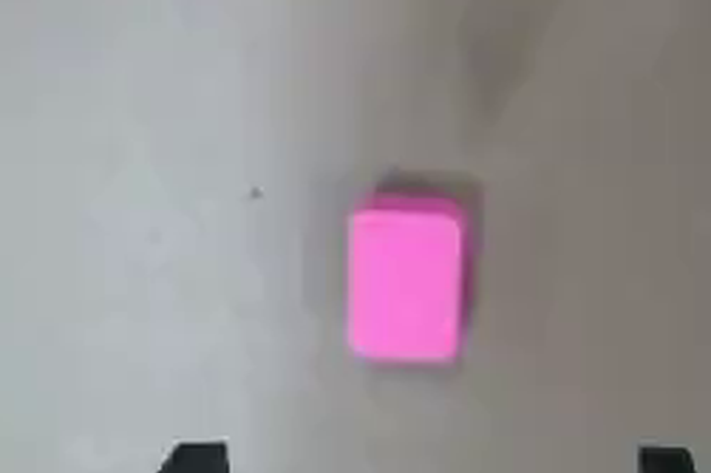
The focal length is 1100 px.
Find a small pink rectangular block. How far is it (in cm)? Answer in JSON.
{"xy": [406, 259], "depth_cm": 22.6}
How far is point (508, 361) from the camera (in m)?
0.243
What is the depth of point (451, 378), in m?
0.245
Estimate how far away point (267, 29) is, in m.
0.229
